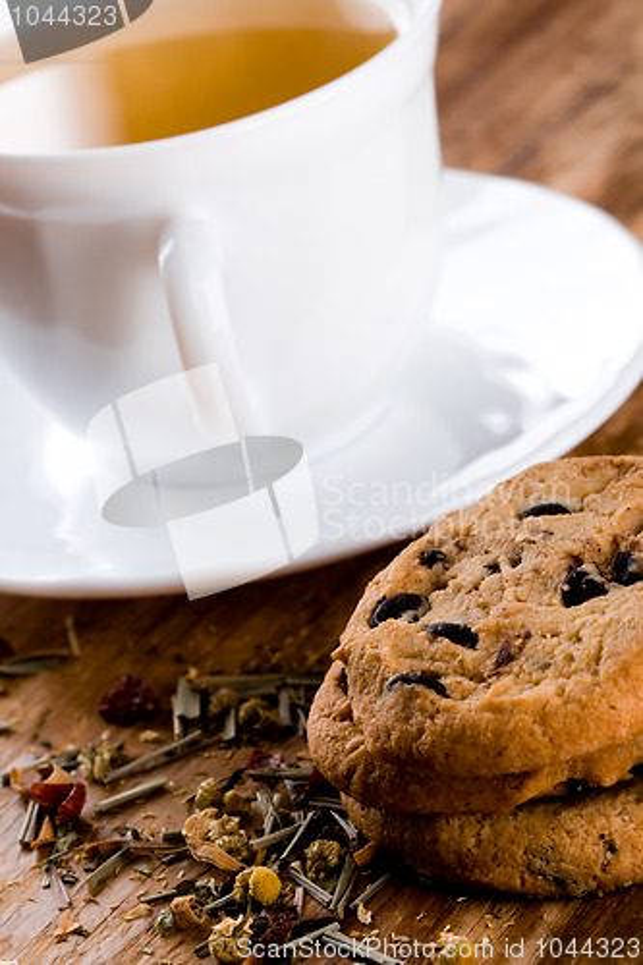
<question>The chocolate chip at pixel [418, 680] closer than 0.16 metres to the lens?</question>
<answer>No.</answer>
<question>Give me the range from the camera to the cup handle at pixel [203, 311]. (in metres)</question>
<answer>Approx. 0.410 metres.</answer>
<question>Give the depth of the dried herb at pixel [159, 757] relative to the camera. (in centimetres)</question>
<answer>Approx. 39.4 centimetres.</answer>
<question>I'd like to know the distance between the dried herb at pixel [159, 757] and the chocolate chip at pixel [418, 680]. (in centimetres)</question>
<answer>Approx. 6.8 centimetres.</answer>
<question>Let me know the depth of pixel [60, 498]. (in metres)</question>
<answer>Approx. 0.445 metres.</answer>
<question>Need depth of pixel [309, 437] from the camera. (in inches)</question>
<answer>Approx. 17.5 inches.</answer>
